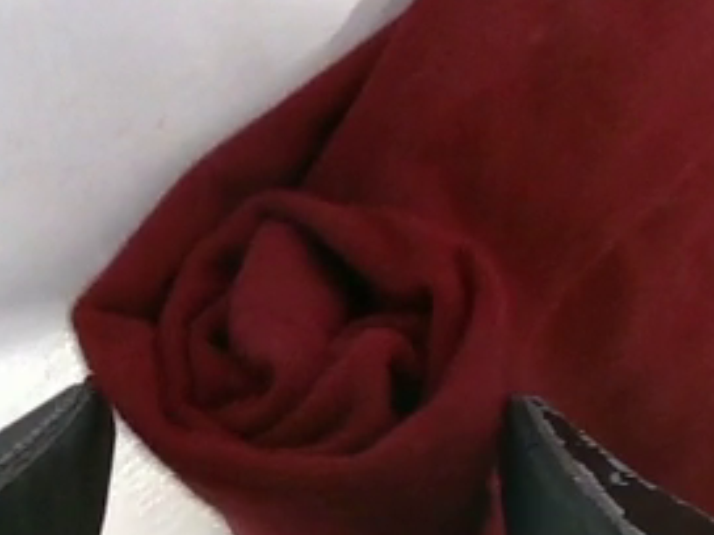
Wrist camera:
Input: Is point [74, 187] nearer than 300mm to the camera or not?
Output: Yes
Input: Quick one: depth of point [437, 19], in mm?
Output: 172mm
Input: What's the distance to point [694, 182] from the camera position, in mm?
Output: 208mm
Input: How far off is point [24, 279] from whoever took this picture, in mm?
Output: 161mm
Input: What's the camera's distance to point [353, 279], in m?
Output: 0.167m
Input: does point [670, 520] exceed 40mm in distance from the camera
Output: Yes
